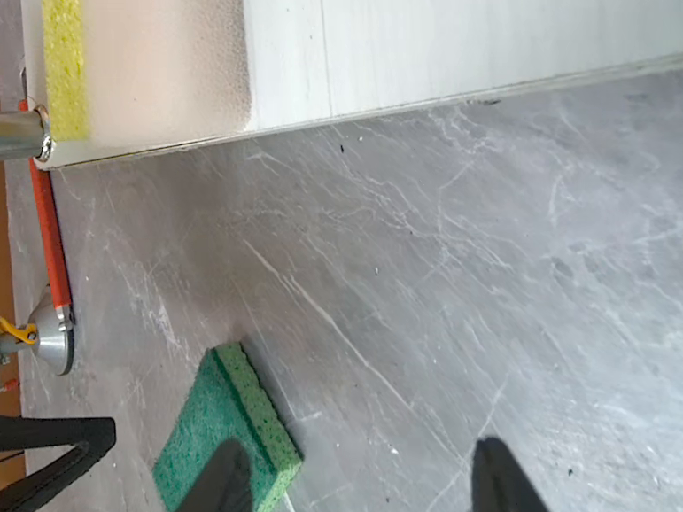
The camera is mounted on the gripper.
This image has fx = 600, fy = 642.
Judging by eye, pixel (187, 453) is 14.7 inches from the camera.
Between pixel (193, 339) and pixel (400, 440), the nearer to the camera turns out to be pixel (400, 440).
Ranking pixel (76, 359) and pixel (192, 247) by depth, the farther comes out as pixel (76, 359).
